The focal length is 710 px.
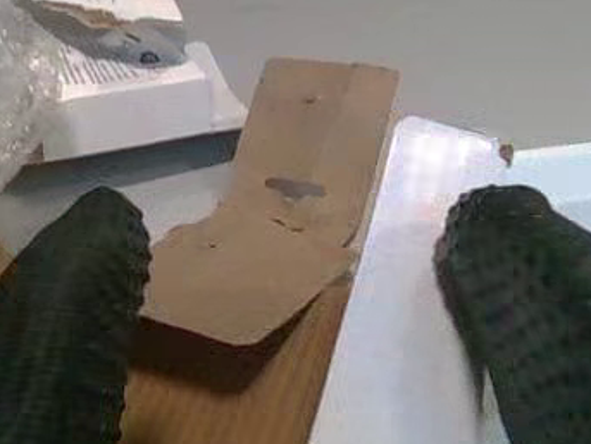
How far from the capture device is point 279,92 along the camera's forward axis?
0.900 ft

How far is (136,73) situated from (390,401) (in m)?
0.201

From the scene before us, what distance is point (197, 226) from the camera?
24.1 cm

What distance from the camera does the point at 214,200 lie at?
10.55 inches

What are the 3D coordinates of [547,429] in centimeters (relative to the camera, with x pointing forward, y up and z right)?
(7.7, -2.1, 2.6)

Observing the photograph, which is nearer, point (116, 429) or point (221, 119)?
point (116, 429)

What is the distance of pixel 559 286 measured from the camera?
0.075m

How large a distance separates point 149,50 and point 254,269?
0.343 feet

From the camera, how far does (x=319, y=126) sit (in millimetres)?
264

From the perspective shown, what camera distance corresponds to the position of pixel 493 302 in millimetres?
89

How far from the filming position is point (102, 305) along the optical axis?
7.8cm

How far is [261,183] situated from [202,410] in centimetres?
10.8

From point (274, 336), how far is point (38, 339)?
125 millimetres

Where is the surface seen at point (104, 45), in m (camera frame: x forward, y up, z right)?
(0.263, 0.069, -0.074)

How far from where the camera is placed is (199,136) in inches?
11.61

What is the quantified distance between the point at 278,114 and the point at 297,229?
50mm

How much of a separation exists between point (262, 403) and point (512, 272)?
4.00 inches

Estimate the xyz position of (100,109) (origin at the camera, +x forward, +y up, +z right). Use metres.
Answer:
(0.250, 0.041, -0.071)

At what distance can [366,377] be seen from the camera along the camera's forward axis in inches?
3.71

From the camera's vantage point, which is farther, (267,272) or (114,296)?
(267,272)
